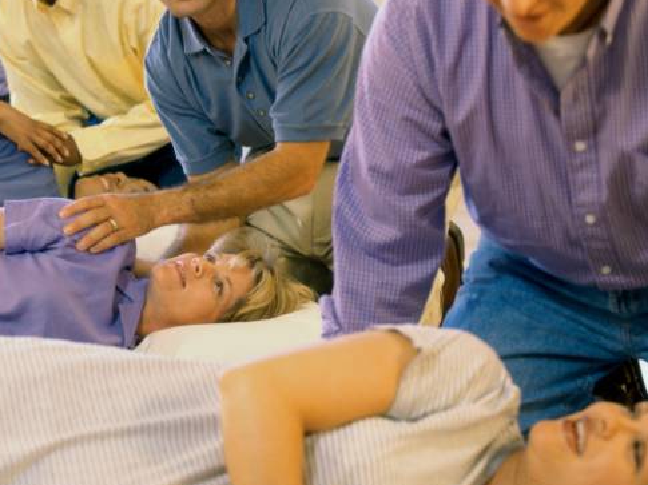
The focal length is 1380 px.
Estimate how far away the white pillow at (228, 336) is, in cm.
249.2
